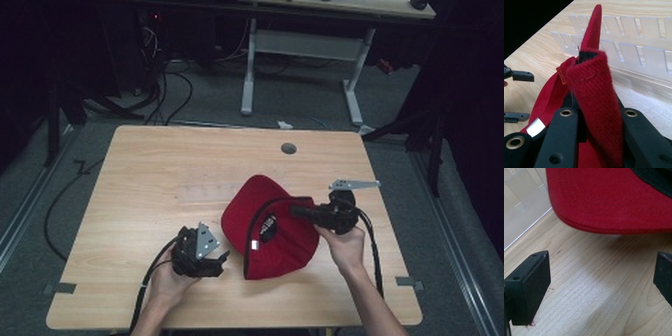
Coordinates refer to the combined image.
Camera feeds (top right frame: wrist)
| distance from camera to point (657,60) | 22 centimeters. |
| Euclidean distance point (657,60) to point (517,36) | 91 centimeters. |
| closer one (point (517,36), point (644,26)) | Point (644,26). |
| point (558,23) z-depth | 53 centimeters. |
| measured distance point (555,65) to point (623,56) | 19 centimeters. |
